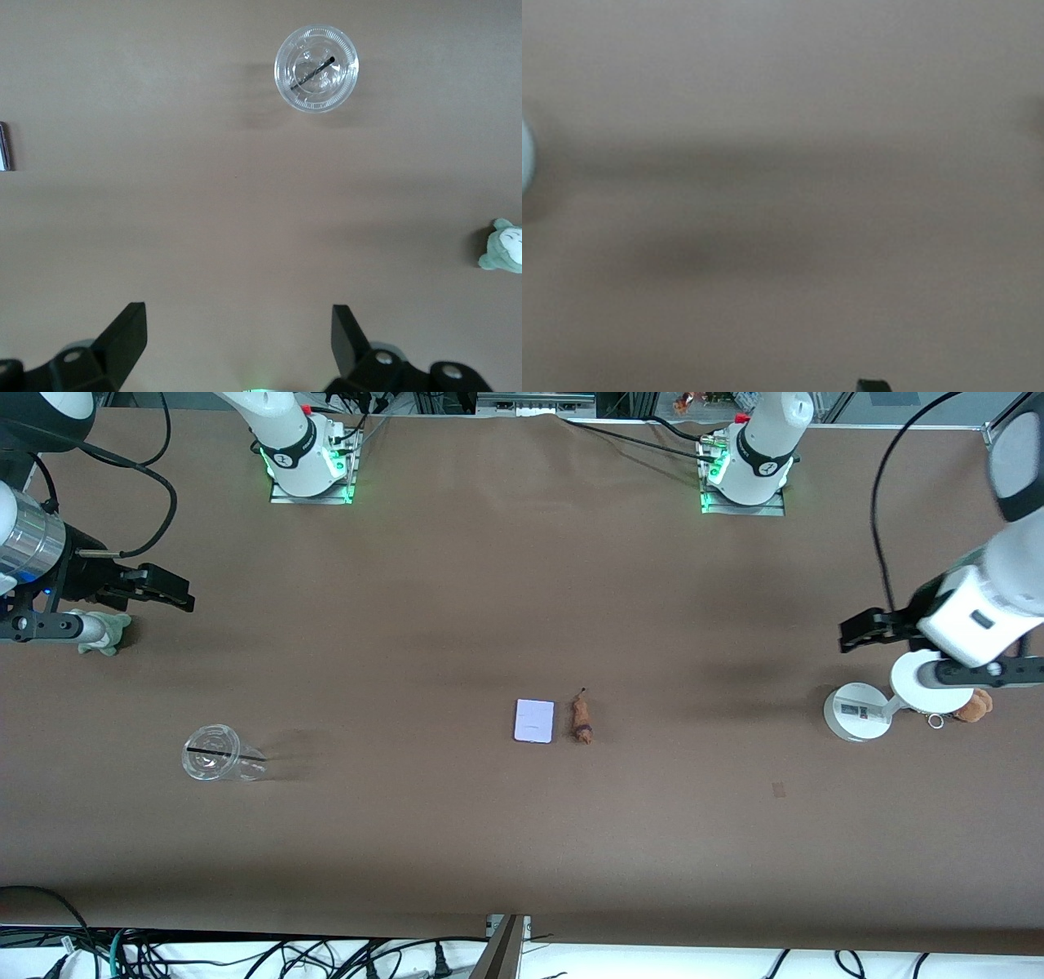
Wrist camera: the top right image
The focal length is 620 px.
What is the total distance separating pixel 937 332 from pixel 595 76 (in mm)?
389

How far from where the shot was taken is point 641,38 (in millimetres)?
499

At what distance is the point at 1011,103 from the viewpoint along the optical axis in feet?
1.79

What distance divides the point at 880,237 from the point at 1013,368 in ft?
0.61

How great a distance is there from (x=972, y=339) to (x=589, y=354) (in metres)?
0.36

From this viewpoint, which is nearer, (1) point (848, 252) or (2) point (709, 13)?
(2) point (709, 13)

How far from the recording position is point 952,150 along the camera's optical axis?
0.55 metres

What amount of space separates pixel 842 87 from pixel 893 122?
0.177 ft

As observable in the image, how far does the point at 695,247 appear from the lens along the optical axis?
1.812ft

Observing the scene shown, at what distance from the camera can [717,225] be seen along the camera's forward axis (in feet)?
1.80

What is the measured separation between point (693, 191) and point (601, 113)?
4.15 inches

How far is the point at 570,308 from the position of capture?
557mm

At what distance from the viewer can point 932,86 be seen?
533 millimetres

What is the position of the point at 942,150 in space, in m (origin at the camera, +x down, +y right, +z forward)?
(-0.040, 0.137, 0.550)

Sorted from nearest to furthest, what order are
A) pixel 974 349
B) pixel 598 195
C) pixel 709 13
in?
pixel 709 13 → pixel 598 195 → pixel 974 349

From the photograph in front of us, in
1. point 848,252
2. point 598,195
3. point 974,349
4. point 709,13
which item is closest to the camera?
point 709,13

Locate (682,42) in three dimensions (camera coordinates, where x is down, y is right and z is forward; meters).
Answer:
(-0.129, -0.084, 0.502)

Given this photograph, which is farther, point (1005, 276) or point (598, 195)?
point (1005, 276)

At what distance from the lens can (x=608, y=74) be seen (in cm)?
50.4

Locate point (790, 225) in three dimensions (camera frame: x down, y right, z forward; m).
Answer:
(0.026, 0.005, 0.555)

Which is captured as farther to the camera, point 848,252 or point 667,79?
point 848,252

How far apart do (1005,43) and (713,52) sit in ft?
0.80

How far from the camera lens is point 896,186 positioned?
1.819 ft
